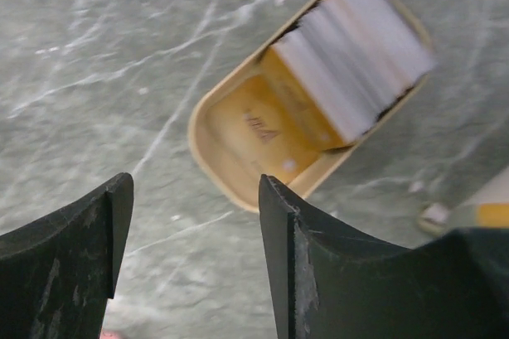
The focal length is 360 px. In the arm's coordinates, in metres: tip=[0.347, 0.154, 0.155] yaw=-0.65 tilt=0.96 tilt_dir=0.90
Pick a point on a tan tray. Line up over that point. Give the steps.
Tan tray: pixel (223, 165)
Spot straight below the gripper: (196, 177)
Error right in the image: about 0.023 m
Error up in the image: about 0.010 m
Image right, in the arm's axes = (cos(yaw), sin(yaw)) = (cos(-0.65), sin(-0.65)) = (0.796, -0.605)
Image up, in the arm's axes = (-sin(yaw), cos(yaw)) = (0.605, 0.796)
Move = error right * image right + error up * image up = 0.023 * (0.796, -0.605) + 0.010 * (0.605, 0.796) = (0.024, -0.006) m
Goal = tip + move = (0.347, 0.154) + (0.024, -0.006) = (0.371, 0.148) m
Length of the move = sqrt(0.024^2 + (-0.006)^2) = 0.025 m
Lined up already (within 0.02 m)? 0.025 >= 0.02, so no
